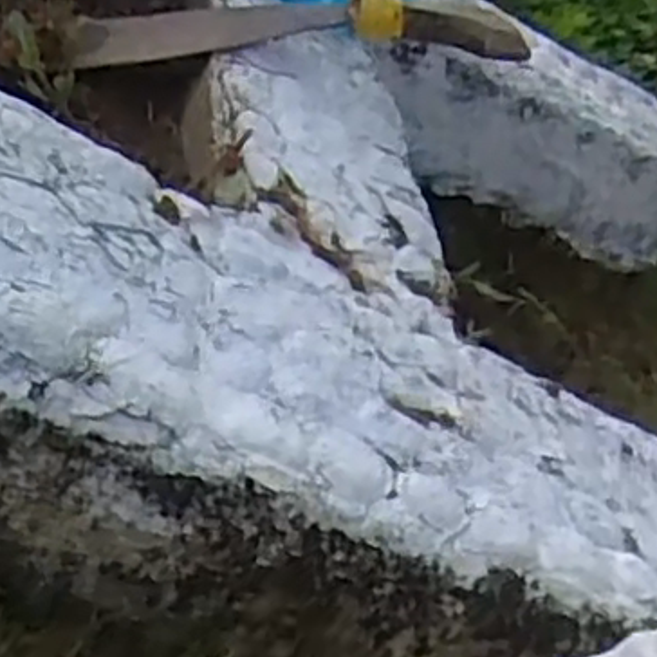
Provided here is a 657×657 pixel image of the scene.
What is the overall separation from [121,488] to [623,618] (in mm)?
263

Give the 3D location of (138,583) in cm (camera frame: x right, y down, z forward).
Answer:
(-8.1, 10.8, 47.6)

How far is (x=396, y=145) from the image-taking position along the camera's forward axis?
71.8 centimetres

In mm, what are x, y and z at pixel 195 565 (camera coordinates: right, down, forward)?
(-56, 100, 473)

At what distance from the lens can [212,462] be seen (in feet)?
1.442

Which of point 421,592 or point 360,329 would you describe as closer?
point 421,592

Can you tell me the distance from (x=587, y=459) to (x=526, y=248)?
569mm

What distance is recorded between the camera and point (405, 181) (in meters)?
0.694

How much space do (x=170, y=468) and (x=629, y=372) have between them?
34.84 inches

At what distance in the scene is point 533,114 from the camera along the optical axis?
104.0 cm

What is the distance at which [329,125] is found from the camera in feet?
2.220

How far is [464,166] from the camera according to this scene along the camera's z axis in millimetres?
1064

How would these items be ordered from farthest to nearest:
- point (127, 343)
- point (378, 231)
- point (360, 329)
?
1. point (378, 231)
2. point (360, 329)
3. point (127, 343)

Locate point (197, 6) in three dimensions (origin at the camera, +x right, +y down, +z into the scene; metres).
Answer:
(-0.084, -0.206, 0.697)

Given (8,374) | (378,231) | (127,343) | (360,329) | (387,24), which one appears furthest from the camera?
(387,24)

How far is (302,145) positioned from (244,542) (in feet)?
0.857

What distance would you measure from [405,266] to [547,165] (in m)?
0.514

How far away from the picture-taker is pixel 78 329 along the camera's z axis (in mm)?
420

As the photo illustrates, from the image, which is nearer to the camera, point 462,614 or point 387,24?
point 462,614

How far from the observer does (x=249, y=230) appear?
0.548 m

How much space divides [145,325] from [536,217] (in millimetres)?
759

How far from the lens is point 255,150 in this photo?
0.600 m

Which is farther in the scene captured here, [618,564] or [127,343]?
[618,564]
